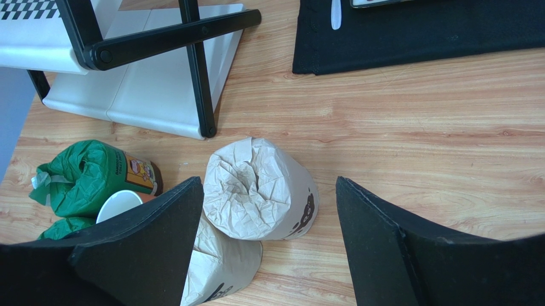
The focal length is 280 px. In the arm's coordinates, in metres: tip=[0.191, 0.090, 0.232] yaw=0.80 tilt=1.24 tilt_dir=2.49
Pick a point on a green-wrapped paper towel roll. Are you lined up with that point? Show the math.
Green-wrapped paper towel roll: at (93, 170)
Where the gripper would land, going straight down: (330, 219)
Gap right in the image ≈ -0.288 m
Gap up in the image ≈ 0.064 m
Image right, in the arm's axes = (cos(yaw), sin(yaw)) = (cos(0.80), sin(0.80)) = (0.697, 0.717)
Image up, in the arm's axes = (-sin(yaw), cos(yaw)) = (-0.717, 0.697)
Move = gap right × image right + gap up × image up = -0.288 × (0.697, 0.717) + 0.064 × (-0.717, 0.697) = (-0.247, -0.162) m
Target = tip + move = (0.191, 0.090) + (-0.247, -0.162) = (-0.056, -0.072) m
Distance to move = √((-0.247)² + (-0.162)²) = 0.295 m
Lined up (within 0.02 m)? 0.295 ≥ 0.02, so no
